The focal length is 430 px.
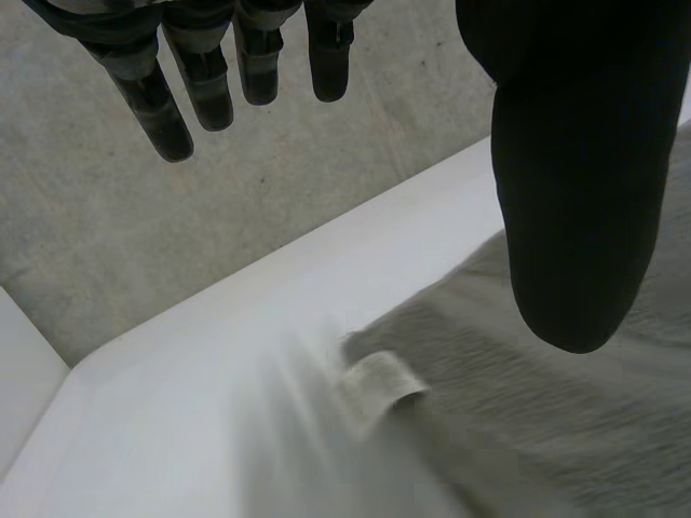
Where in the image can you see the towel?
(560, 431)

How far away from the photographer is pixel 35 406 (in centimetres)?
45.6

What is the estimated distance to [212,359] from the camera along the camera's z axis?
40.5 cm

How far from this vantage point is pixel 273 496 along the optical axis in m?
0.229

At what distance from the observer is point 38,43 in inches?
19.53

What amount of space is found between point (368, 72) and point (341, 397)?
514 millimetres

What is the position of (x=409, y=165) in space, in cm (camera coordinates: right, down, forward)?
(10.3, -15.7, 68.8)

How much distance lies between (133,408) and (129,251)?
0.265 meters

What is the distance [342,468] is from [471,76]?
0.653 meters

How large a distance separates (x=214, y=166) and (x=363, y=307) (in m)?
0.339

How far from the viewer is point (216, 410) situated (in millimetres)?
324

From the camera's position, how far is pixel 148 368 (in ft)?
1.477

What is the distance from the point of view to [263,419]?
292 millimetres

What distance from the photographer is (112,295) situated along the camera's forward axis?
23.01 inches

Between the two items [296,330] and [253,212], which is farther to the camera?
[253,212]

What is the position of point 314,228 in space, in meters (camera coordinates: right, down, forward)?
(-0.049, -0.053, 0.657)

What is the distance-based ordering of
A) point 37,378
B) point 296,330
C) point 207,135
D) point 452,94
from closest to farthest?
point 296,330 → point 37,378 → point 207,135 → point 452,94
